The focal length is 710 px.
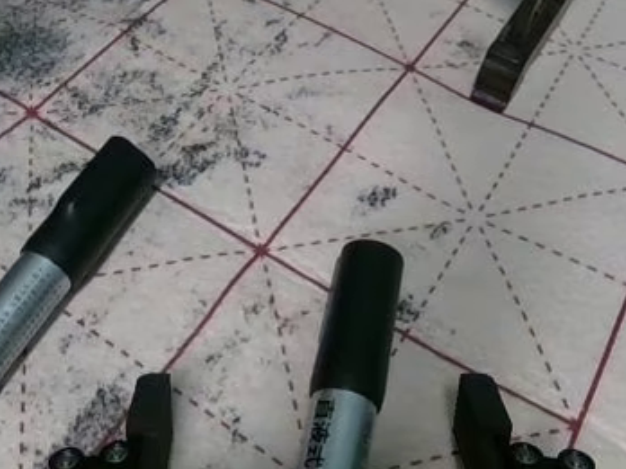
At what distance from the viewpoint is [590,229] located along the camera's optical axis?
0.762ft

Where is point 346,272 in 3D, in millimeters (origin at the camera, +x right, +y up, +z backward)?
(9, -10, -203)

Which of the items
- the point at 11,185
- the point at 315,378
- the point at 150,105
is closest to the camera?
the point at 315,378

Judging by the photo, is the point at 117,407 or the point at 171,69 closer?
the point at 117,407

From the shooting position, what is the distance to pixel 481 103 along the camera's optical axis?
264mm

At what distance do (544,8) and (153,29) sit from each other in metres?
0.149

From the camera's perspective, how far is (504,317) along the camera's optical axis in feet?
0.698

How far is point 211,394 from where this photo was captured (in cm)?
19.5

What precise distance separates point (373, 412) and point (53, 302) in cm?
9.3

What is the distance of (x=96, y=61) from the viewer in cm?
26.4

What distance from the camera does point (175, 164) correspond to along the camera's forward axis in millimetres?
239

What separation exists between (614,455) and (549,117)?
0.402 ft

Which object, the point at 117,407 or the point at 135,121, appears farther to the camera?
the point at 135,121

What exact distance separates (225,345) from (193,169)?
66mm

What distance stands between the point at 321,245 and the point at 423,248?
0.106ft

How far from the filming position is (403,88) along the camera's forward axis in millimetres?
265

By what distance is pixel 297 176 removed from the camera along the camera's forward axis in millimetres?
238

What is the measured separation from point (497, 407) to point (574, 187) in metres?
0.112

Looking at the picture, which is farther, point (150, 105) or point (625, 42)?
point (625, 42)

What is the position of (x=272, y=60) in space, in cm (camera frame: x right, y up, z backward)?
(-1.6, 6.7, -26.9)

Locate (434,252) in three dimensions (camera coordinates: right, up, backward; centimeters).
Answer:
(3.8, -0.5, -22.5)

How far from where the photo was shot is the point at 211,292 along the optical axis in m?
0.212

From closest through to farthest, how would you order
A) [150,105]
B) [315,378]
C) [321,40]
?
[315,378]
[150,105]
[321,40]
